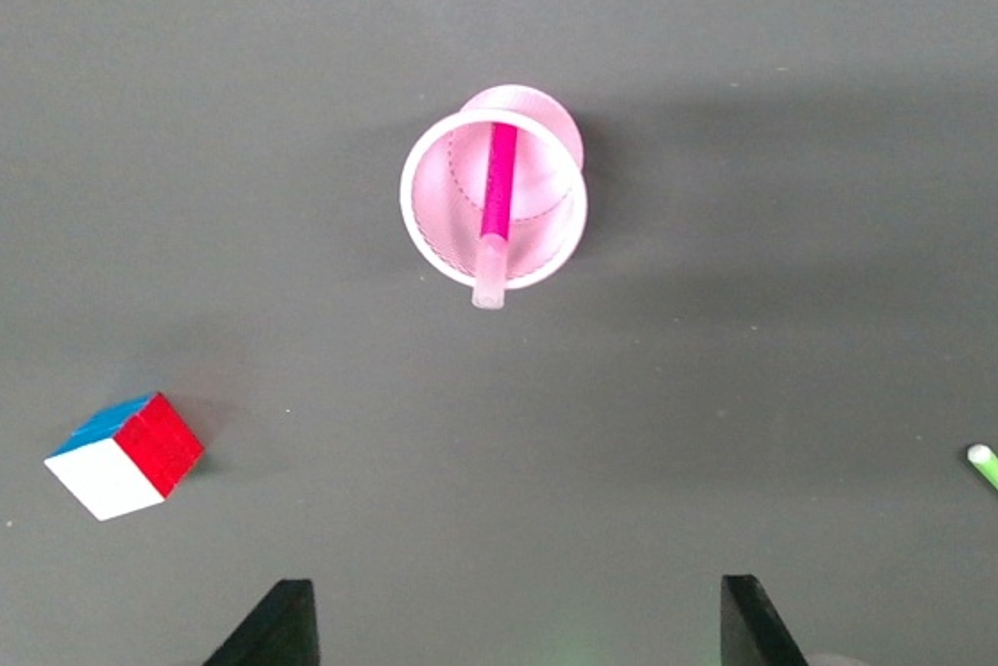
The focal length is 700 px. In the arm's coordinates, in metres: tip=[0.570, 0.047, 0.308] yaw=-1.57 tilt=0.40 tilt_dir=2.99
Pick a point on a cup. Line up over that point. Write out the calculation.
Cup: pixel (551, 246)
Spot straight below the gripper: (577, 230)
Error right in the image ≈ -0.010 m
Error up in the image ≈ 0.017 m, after correcting for the viewing angle (in raw pixels, the point is below the landing spot)
Image right, in the arm's axes = (cos(yaw), sin(yaw)) = (cos(-1.57), sin(-1.57)) = (0.001, -1.000)
Image up, in the arm's axes = (-sin(yaw), cos(yaw)) = (1.000, 0.001)
Move = error right × image right + error up × image up = -0.010 × (0.001, -1.000) + 0.017 × (1.000, 0.001) = (0.017, 0.010) m
New position = tip + move = (0.570, 0.047) + (0.017, 0.010) = (0.587, 0.057) m
Length of the move = √(0.017² + 0.010²) = 0.01972 m
Lined up before the move (within 0.02 m)? 0.01972 < 0.02, so yes
